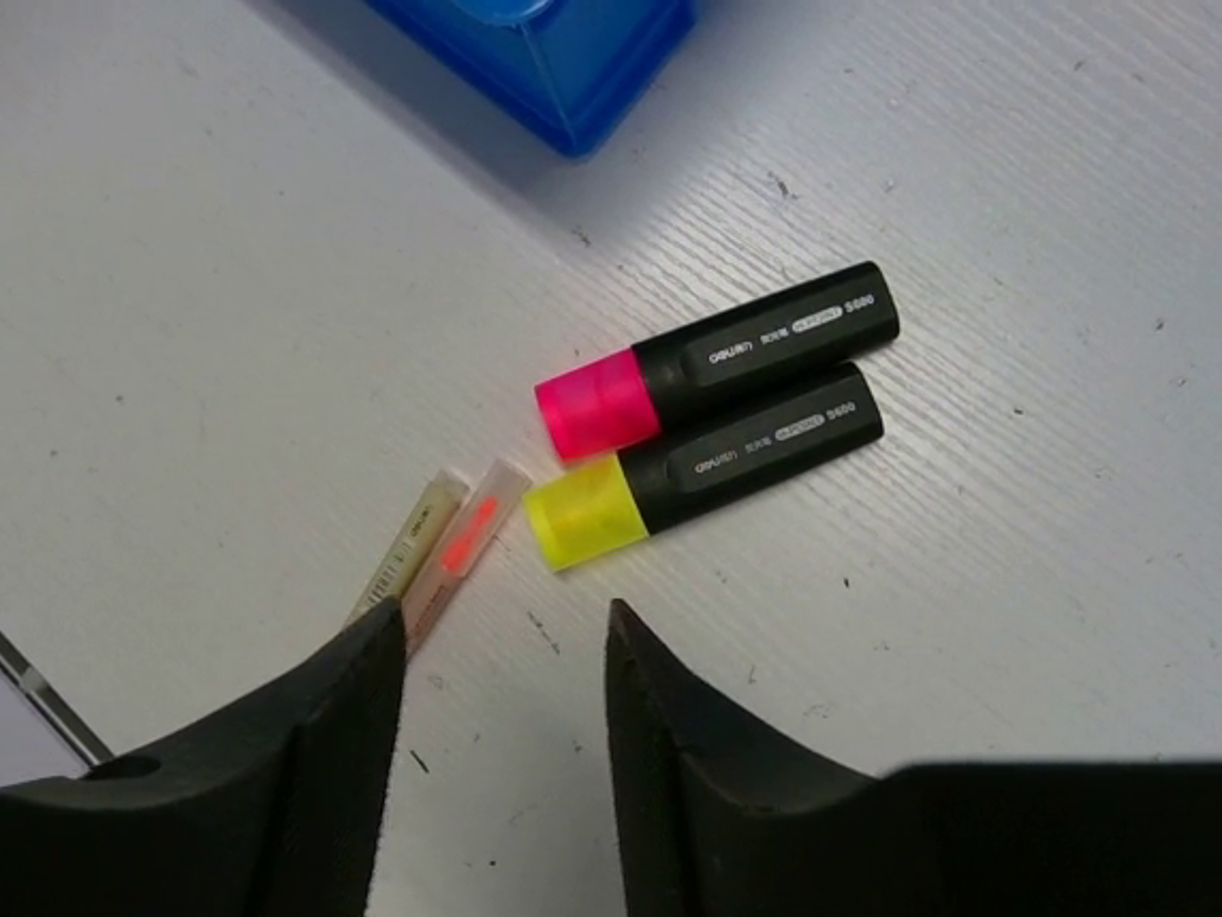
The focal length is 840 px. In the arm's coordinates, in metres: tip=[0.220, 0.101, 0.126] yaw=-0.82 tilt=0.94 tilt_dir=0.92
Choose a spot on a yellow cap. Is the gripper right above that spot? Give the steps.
Yellow cap: at (584, 514)
Where the gripper would land: (604, 591)
Gap right in the image ≈ -0.004 m
Gap up in the image ≈ 0.024 m
Image right, in the arm's axes = (cos(yaw), sin(yaw)) = (cos(-0.82), sin(-0.82)) = (0.682, -0.731)
Image up, in the arm's axes = (-sin(yaw), cos(yaw)) = (0.731, 0.682)
Move = gap right · image right + gap up · image up = -0.004 · (0.682, -0.731) + 0.024 · (0.731, 0.682) = (0.015, 0.019) m
Target = tip + move = (0.220, 0.101) + (0.015, 0.019) = (0.235, 0.120) m
Distance to move = √(0.015² + 0.019²) = 0.024 m
Lined up (within 0.02 m)? 0.024 ≥ 0.02, so no
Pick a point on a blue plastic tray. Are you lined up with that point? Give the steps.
Blue plastic tray: at (565, 65)
Where the gripper would land: (604, 591)
Gap right in the image ≈ -0.003 m
Gap up in the image ≈ 0.139 m
Image right, in the arm's axes = (cos(yaw), sin(yaw)) = (cos(-0.82), sin(-0.82)) = (0.682, -0.731)
Image up, in the arm's axes = (-sin(yaw), cos(yaw)) = (0.731, 0.682)
Move = gap right · image right + gap up · image up = -0.003 · (0.682, -0.731) + 0.139 · (0.731, 0.682) = (0.100, 0.097) m
Target = tip + move = (0.220, 0.101) + (0.100, 0.097) = (0.320, 0.198) m
Distance to move = √(0.100² + 0.097²) = 0.139 m
Lined up (within 0.02 m)? 0.139 ≥ 0.02, so no
